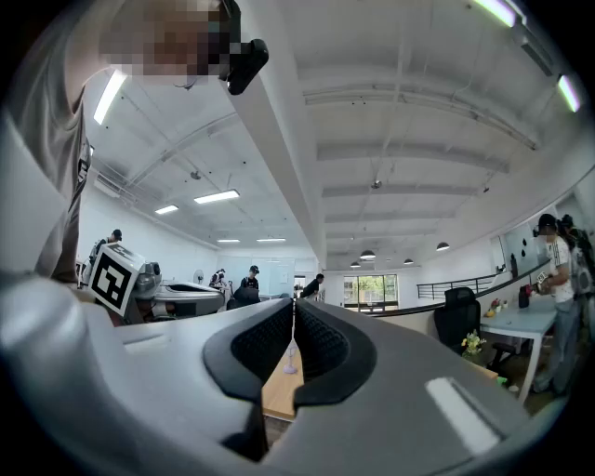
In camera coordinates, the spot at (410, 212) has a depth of 4.47 m.
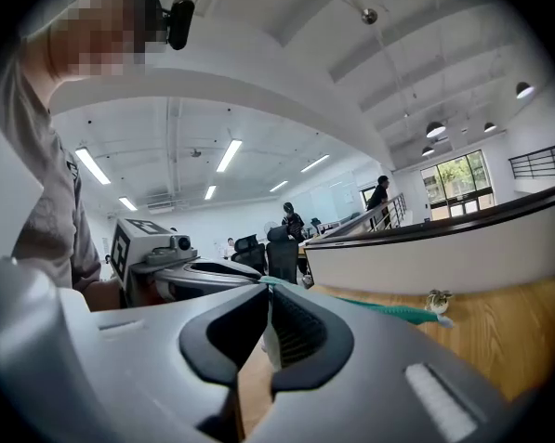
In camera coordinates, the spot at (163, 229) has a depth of 0.17 m.
